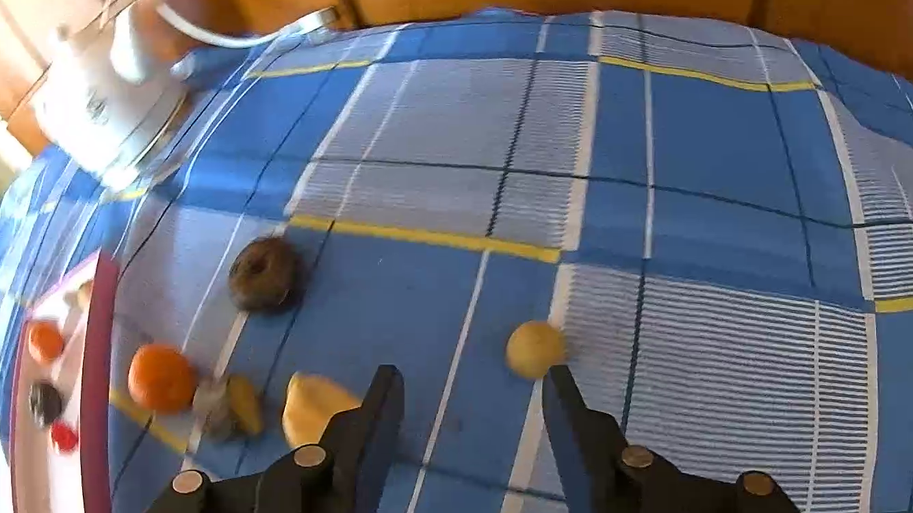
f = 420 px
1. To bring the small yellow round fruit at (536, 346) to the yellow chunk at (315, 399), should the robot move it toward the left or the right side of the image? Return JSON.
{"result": "left"}
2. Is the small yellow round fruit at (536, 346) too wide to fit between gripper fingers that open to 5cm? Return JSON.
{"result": false}
